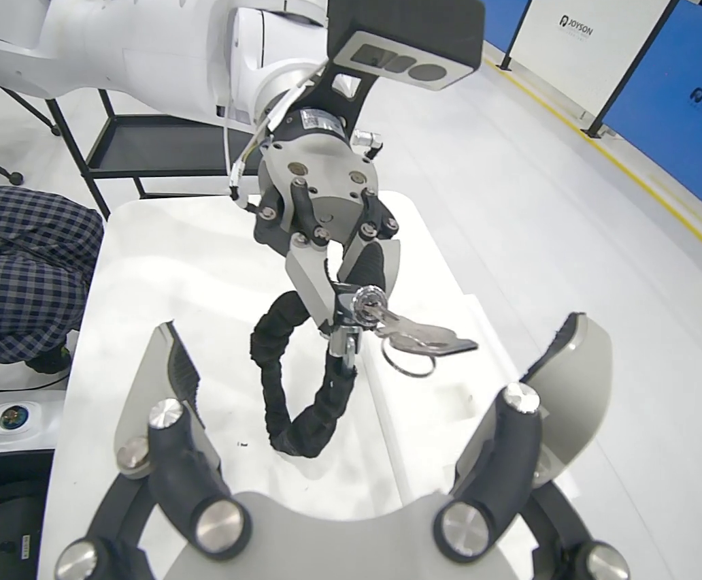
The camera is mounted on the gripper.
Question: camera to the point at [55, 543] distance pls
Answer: About 11.8 in from the camera.

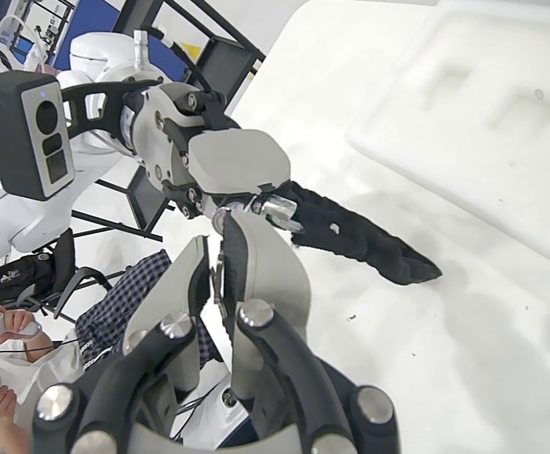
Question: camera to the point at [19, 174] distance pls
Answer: About 6.4 in from the camera.

